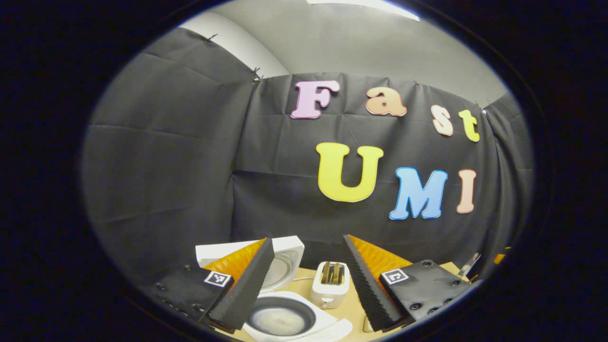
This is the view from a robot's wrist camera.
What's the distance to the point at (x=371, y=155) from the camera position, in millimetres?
736
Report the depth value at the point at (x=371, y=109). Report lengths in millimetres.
754
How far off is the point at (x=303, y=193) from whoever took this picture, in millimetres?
805
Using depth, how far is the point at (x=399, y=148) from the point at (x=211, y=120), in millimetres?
1067
